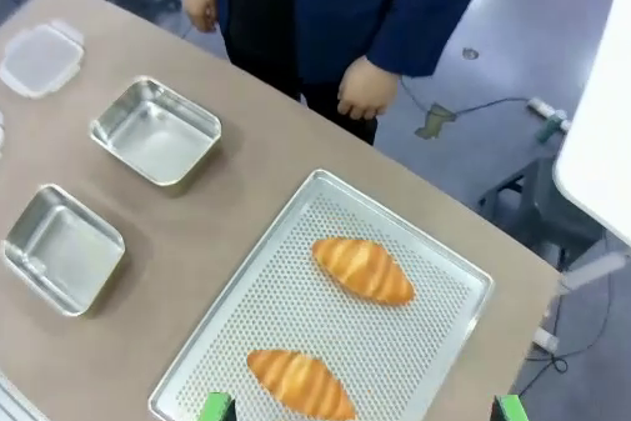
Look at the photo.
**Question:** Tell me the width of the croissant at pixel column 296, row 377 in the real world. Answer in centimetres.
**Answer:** 7 centimetres

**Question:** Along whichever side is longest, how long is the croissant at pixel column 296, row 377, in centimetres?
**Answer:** 13 centimetres

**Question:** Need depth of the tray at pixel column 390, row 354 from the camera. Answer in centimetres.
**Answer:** 59 centimetres

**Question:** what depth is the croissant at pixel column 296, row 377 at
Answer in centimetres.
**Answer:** 52 centimetres

